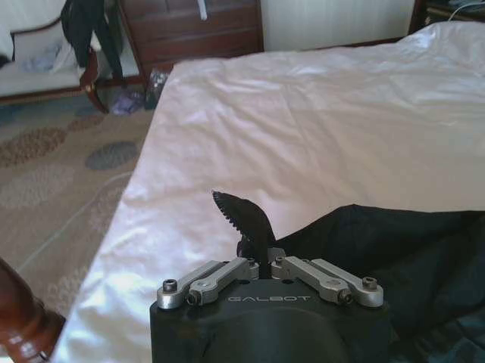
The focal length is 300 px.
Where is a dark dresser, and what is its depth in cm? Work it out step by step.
Position in the image: (167, 32)
Opposite edges: (130, 39), (260, 29)
Span in the image = sqrt((260 - 130)^2 + (39 - 29)^2) = 130 px
Real span ≈ 113.3 cm
Depth = focal length * real span / span in the image = 300 * 113.3 / 130 = 261.5 cm
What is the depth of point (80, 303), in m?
0.45
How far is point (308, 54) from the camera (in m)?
1.26
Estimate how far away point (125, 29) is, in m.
2.51
